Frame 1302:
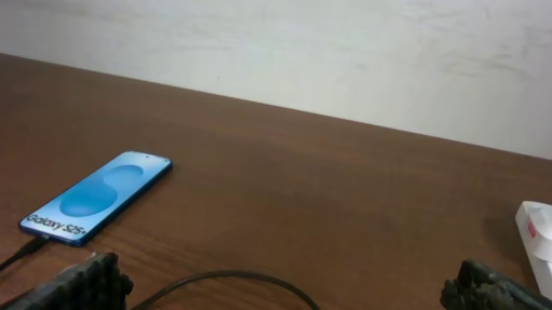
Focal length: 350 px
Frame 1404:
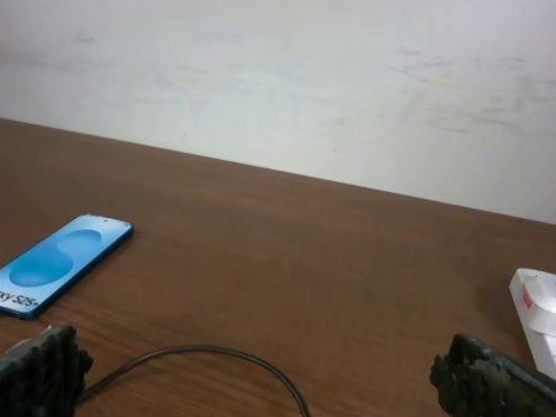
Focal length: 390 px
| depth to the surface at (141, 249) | 42.5 centimeters |
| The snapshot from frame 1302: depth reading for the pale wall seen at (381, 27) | 54.2 centimeters |
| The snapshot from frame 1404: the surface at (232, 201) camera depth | 54.4 centimeters |
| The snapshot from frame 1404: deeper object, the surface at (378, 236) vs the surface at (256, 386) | the surface at (378, 236) |
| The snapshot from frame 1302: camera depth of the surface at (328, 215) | 39.6 centimeters |
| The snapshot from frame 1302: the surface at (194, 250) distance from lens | 34.1 centimeters |
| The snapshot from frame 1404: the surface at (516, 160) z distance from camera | 55.3 centimeters |
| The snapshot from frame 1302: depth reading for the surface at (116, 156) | 48.2 centimeters |
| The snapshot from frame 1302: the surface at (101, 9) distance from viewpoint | 70.3 centimeters |
